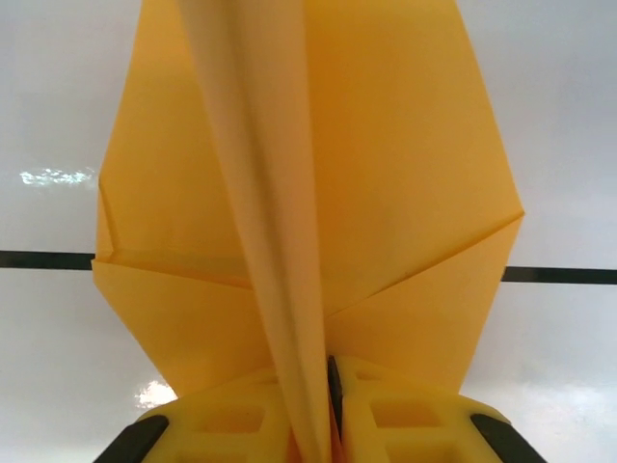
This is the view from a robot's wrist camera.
The depth at the paper plane at pixel (385, 145) is 83 mm.
Relative to the camera, the spot at (442, 285) sits at a depth of 90 mm.
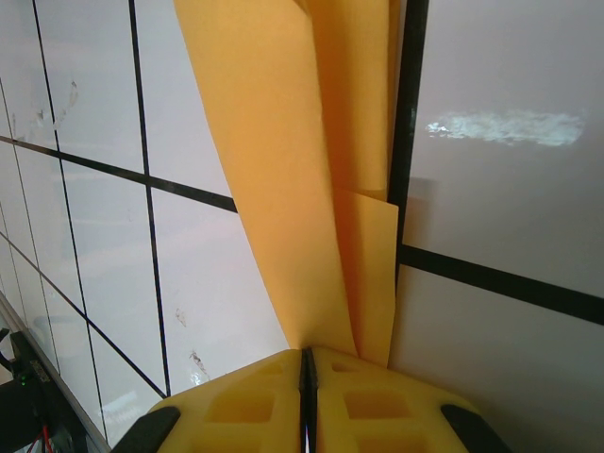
The depth at the spot at (528, 367) is 61 mm.
Relative to the camera, the orange paper at pixel (284, 189) sits at a depth of 78 mm.
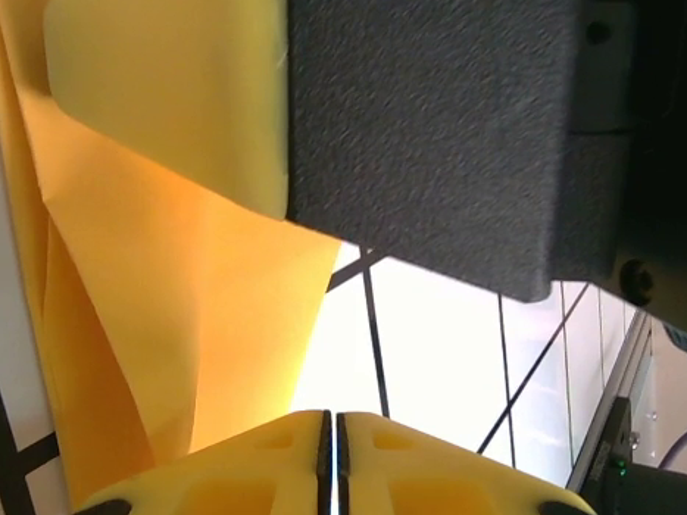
The depth at the paper at pixel (153, 311) is 103 mm.
Relative to the camera, the spot at (134, 283) sits at a depth of 100 mm.
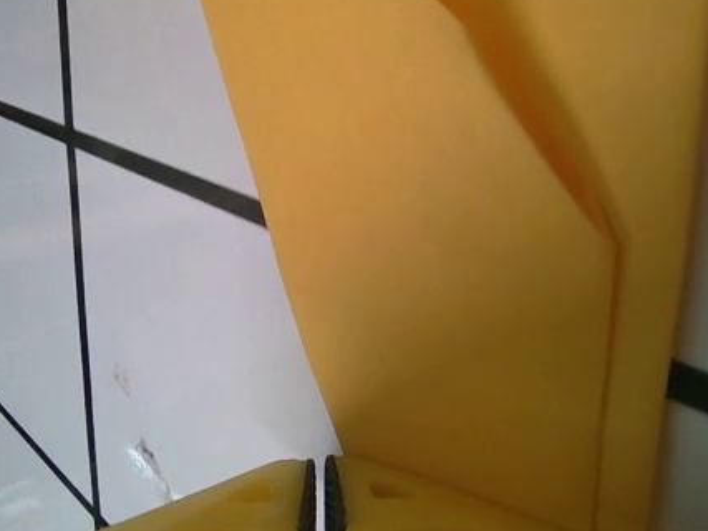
The depth at the folded paper at pixel (443, 176) is 75 mm.
Relative to the camera, the spot at (513, 107) sits at a depth of 68 mm.
